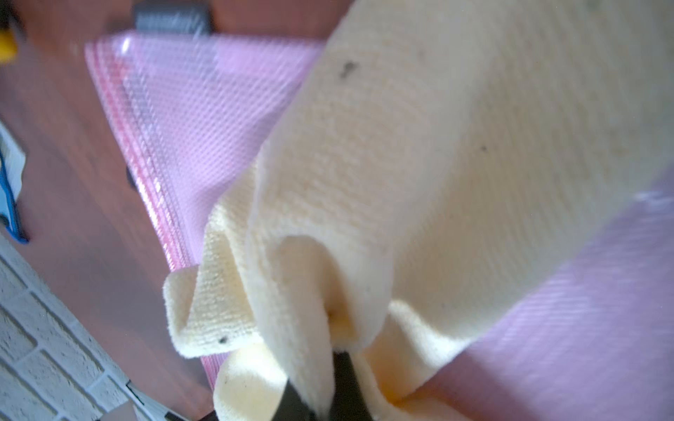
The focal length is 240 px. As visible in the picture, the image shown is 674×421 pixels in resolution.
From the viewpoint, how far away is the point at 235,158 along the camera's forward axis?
0.329 ft

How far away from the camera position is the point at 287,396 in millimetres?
63

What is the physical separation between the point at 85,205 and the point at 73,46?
0.458 ft

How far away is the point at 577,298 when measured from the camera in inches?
2.71

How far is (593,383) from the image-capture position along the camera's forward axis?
0.08 m

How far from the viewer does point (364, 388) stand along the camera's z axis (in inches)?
2.87

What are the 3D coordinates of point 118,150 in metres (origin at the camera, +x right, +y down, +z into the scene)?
(-0.125, -0.032, 0.141)

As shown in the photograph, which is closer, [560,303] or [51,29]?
[560,303]

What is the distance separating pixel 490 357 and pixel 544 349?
19 millimetres

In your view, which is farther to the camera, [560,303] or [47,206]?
[47,206]

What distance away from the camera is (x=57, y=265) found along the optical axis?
0.35m

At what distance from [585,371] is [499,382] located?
1.17 inches

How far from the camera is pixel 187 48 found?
8.8 centimetres

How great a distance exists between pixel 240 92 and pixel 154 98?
4.9 centimetres

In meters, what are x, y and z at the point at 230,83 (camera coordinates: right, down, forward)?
(-0.036, -0.042, 0.087)

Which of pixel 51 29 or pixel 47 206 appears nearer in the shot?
pixel 51 29

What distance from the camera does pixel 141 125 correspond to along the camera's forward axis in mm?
117

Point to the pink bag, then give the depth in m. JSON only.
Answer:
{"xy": [204, 109], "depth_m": 0.096}

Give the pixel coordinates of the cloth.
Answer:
(419,153)
